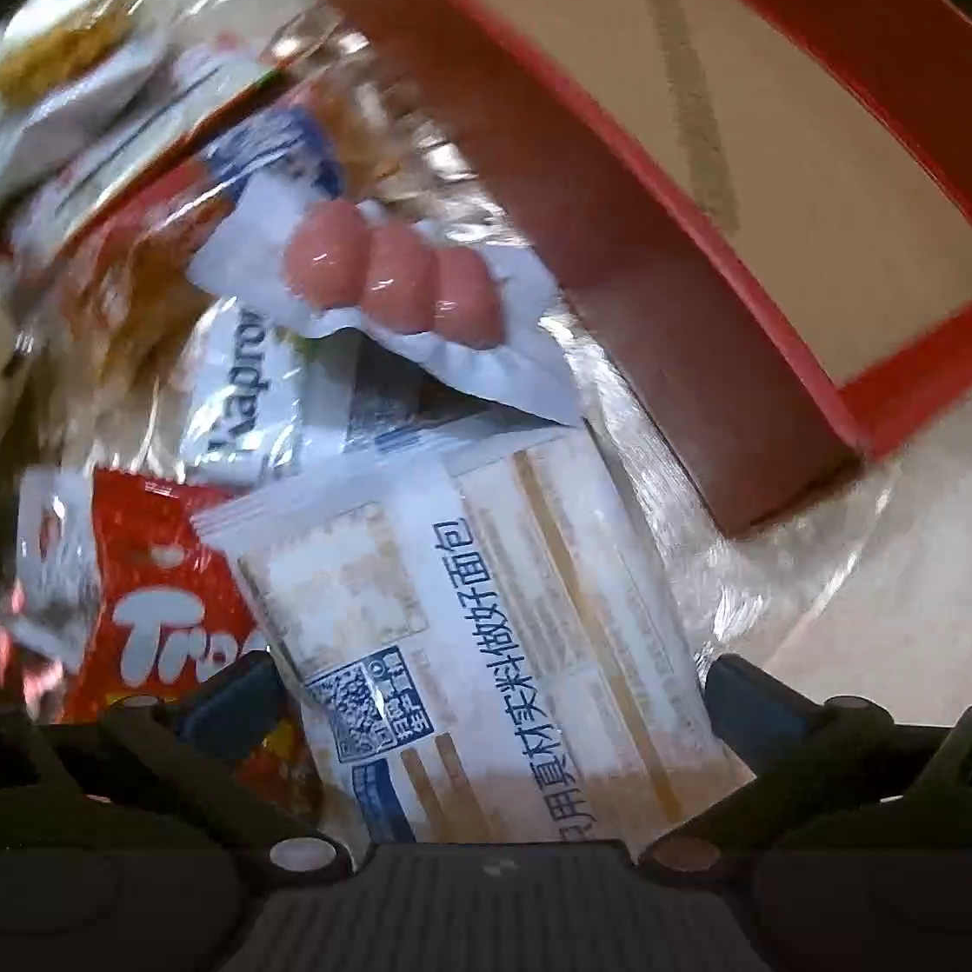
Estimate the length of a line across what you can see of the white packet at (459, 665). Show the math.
True size ~ 8.3 cm
Edges: (307, 731), (662, 579)
Apparent size = sqrt((662 - 307)**2 + (731 - 579)**2) = 386 px
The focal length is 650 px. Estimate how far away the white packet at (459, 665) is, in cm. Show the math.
Depth = focal length * true size / apparent size = 650 * 8.3 / 386 = 14.0 cm
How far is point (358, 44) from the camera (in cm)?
20.7
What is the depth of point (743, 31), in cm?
20.8
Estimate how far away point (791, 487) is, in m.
0.120
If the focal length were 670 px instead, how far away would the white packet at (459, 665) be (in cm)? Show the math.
Depth = focal length * true size / apparent size = 670 * 8.3 / 386 = 14.4 cm
